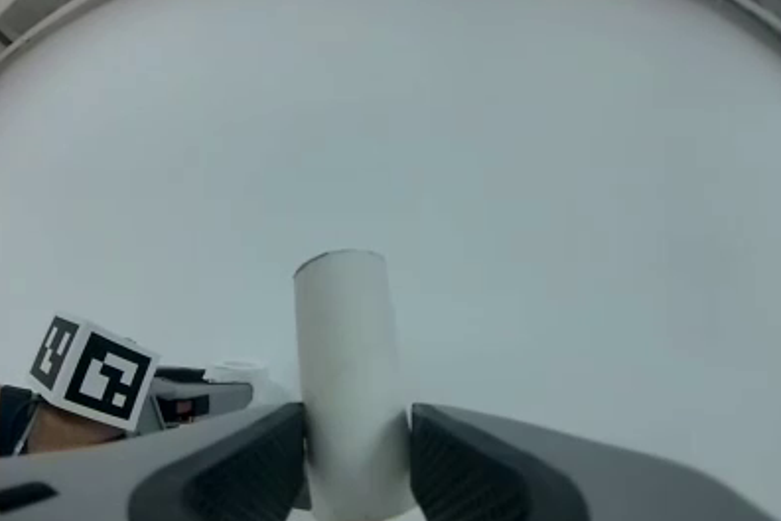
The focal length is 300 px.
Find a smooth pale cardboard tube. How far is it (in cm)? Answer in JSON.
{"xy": [352, 372], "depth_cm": 10.6}
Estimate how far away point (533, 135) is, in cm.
42.3
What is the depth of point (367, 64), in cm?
49.3
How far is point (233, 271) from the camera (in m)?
0.412
